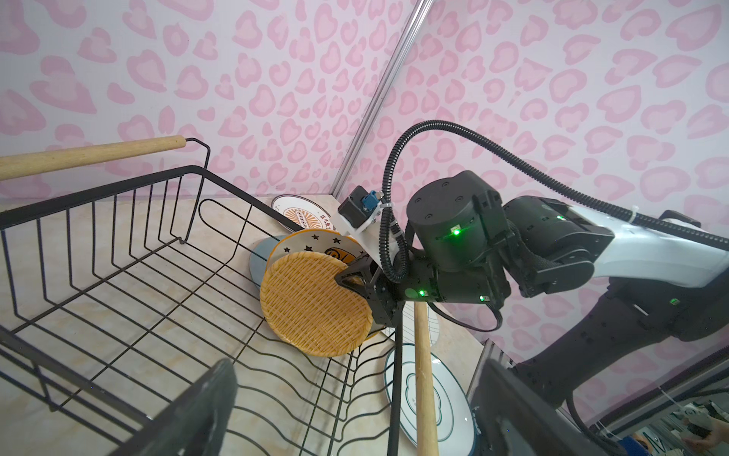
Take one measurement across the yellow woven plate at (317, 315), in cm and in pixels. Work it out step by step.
Physical size ≈ 18.0 cm
Edge pixels: (285, 255), (341, 354)
Size in pixels = √((341 - 285)² + (354 - 255)²) = 114 px
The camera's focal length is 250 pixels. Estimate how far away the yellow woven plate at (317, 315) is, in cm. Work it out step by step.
Depth = focal length · physical size / size in pixels = 250 · 18.0 / 114 = 39.5 cm
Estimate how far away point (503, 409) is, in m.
0.079
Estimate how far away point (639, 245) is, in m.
0.247
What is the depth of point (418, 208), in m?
0.228
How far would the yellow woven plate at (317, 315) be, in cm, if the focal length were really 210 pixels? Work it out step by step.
Depth = focal length · physical size / size in pixels = 210 · 18.0 / 114 = 33.2 cm
